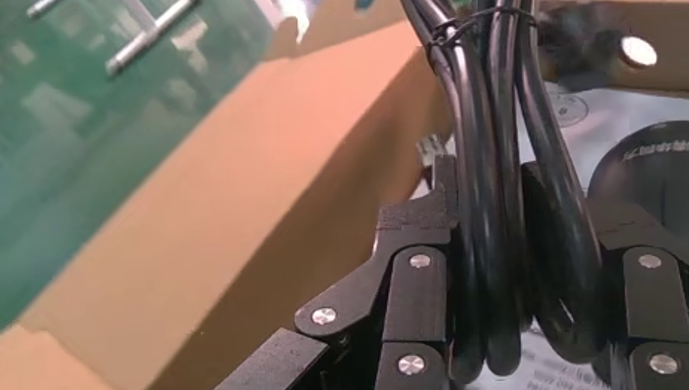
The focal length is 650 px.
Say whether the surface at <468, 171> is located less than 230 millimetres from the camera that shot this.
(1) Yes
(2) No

(1) Yes

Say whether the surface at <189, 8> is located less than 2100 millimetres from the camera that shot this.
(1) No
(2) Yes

(1) No

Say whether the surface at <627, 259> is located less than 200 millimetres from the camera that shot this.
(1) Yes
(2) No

(1) Yes

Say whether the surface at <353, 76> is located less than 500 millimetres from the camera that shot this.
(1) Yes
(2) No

(1) Yes

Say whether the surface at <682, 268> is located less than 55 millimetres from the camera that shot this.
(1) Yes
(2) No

(2) No

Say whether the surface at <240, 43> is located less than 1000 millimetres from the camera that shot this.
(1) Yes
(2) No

(2) No

